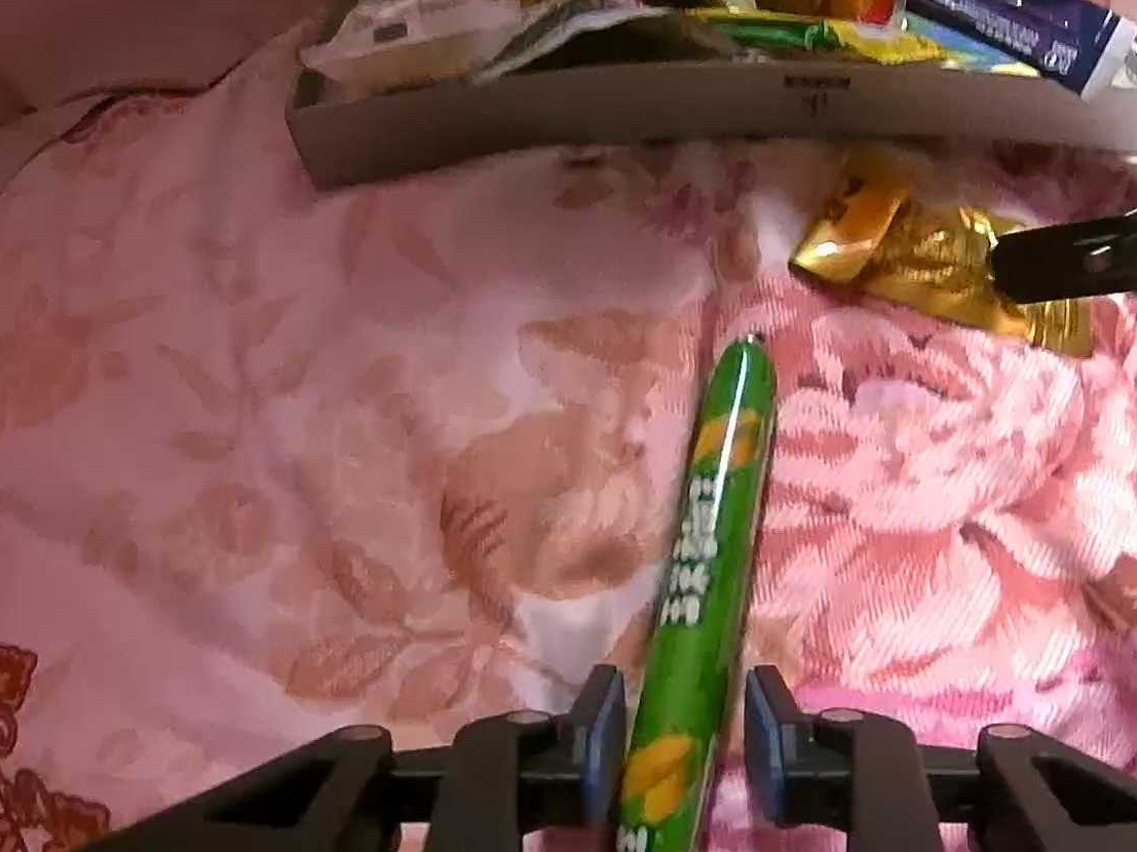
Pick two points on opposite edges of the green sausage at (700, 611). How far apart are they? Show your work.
Actual size ≈ 1.9 cm
Edge pixels: (658, 602), (745, 621)
Size in pixels = √((745 - 658)² + (621 - 602)²) = 89 px
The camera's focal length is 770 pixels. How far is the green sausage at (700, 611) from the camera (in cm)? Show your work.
Distance = focal length × actual size / size in pixels = 770 × 1.9 / 89 = 16.4 cm
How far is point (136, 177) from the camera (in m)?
0.23
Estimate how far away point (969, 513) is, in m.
0.20
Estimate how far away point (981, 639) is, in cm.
17.7
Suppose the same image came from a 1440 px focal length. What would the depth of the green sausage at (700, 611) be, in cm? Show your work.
Distance = focal length × actual size / size in pixels = 1440 × 1.9 / 89 = 30.7 cm
